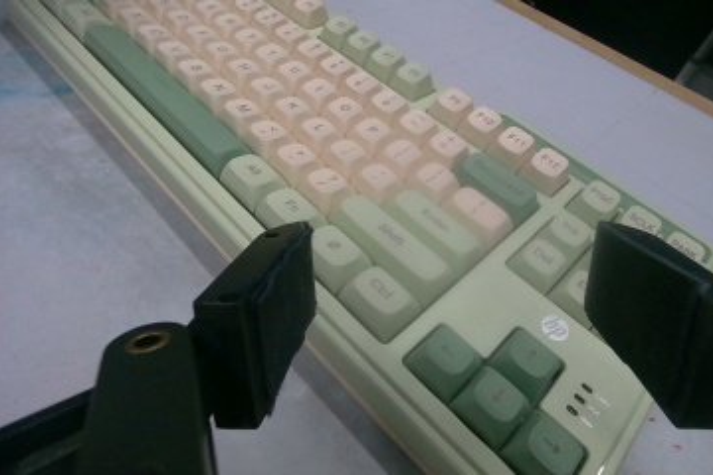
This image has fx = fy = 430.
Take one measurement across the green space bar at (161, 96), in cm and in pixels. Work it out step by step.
Physical size: about 1.7 cm
Opposite edges: (149, 108), (176, 82)
Apparent size = sqrt((176 - 149)^2 + (108 - 82)^2) = 37 px
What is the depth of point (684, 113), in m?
0.35
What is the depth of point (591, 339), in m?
0.15
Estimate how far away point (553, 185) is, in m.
0.19
